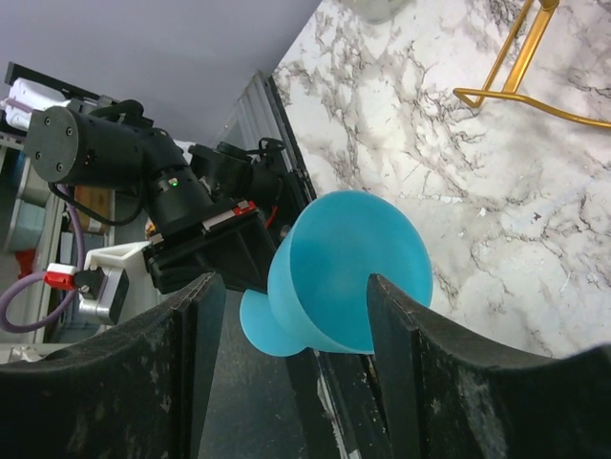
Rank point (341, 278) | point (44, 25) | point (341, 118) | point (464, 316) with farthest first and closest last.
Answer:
point (44, 25), point (341, 118), point (464, 316), point (341, 278)

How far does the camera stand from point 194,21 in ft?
2.104

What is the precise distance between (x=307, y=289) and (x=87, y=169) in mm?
207

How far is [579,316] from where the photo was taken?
27.4cm

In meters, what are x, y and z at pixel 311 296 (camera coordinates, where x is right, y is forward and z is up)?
(0.002, 0.203, -0.035)

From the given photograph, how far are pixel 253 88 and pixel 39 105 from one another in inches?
15.75

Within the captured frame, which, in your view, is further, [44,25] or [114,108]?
[44,25]

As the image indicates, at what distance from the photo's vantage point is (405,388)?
87mm

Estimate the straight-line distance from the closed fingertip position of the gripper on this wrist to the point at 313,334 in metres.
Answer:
0.043

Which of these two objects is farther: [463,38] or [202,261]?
[463,38]

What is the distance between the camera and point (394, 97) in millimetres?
457

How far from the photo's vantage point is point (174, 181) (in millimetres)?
332

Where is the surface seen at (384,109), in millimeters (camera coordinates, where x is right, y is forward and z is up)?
(95, 466, 153)

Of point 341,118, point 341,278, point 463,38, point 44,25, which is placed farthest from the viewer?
point 44,25

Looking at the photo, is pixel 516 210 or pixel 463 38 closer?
pixel 516 210

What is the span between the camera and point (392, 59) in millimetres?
471

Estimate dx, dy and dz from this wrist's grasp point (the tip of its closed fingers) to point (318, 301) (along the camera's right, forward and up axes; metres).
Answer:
(0.011, 0.054, -0.018)

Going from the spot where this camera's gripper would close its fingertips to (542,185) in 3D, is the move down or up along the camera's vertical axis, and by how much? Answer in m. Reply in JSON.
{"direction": "up", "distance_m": 0.058}

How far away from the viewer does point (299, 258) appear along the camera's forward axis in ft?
0.665

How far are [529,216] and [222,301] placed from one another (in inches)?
11.03

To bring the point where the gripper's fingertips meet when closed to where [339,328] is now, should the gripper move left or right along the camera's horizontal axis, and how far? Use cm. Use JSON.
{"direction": "right", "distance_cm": 2.2}

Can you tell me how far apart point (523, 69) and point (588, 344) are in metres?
0.214

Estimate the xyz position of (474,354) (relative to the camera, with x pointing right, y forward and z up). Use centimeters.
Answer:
(3.0, 6.7, -2.2)

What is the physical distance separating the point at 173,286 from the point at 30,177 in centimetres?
252.6

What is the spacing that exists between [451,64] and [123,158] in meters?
0.345

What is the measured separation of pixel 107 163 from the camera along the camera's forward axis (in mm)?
301

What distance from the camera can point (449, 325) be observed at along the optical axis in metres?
0.089
